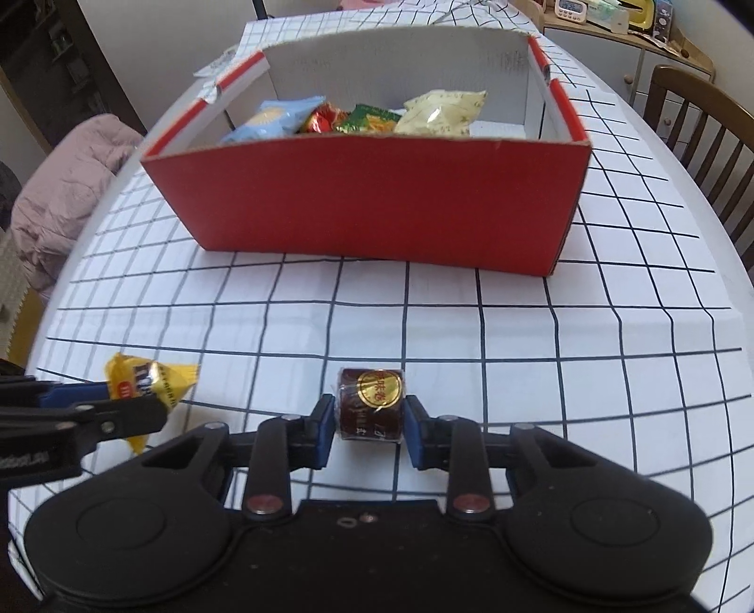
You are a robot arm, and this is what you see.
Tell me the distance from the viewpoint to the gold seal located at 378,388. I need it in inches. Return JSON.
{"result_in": 5.7}
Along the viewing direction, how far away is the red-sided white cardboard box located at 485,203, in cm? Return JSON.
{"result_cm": 17.4}
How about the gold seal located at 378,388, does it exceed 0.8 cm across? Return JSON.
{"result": true}
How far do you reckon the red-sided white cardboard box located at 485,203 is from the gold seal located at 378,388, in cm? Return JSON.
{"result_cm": 11.2}
